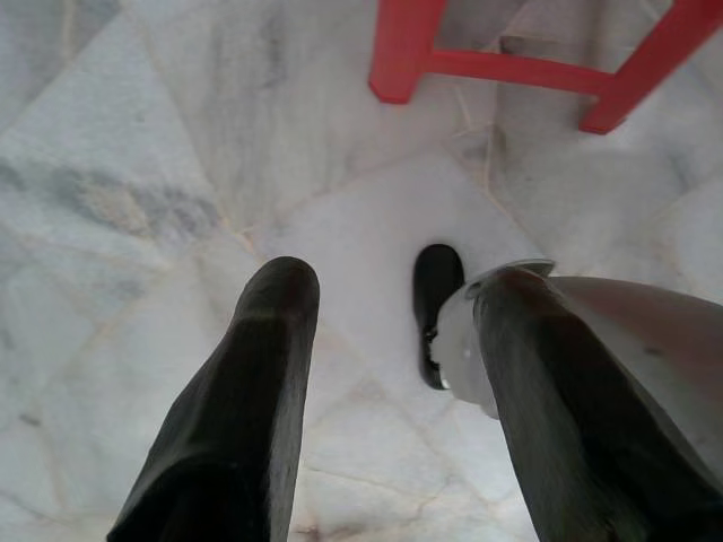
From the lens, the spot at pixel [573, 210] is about 629 millimeters away.
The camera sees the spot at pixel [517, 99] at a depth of 624 millimeters.
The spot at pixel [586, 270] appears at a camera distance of 632 millimeters.
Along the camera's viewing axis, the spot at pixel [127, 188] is 661 millimeters out.
